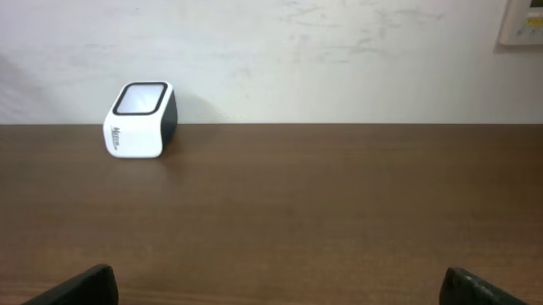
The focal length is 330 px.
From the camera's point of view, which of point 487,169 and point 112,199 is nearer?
point 112,199

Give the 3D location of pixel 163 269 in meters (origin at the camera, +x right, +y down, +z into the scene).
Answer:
(-0.105, 0.114, 0.322)

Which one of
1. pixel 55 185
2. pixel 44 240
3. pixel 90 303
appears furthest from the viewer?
pixel 55 185

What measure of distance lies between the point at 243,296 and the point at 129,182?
261 mm

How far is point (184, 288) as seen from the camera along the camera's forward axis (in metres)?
0.301

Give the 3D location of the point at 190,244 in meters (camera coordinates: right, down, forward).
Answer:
(-0.087, 0.098, 0.354)

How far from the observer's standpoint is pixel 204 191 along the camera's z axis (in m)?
0.441

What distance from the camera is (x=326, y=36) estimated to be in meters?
0.569

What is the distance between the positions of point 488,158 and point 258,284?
1.368 ft

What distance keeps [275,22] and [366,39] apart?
0.158 metres

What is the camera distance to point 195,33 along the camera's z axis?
577 millimetres

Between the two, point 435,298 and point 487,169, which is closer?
point 435,298

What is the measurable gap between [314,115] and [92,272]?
0.574 metres

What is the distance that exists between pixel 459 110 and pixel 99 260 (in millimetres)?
627

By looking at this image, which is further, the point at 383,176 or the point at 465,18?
the point at 465,18

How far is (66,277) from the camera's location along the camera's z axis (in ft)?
1.039

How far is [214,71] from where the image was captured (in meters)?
0.606

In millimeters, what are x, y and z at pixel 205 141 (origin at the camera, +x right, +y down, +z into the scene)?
(-114, -18, 576)

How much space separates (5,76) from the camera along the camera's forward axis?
632mm

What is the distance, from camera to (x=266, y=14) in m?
0.558

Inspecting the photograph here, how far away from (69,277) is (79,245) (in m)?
0.047

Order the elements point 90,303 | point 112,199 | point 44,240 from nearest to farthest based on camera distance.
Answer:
point 90,303 < point 44,240 < point 112,199

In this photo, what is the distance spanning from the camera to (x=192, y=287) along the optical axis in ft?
0.991
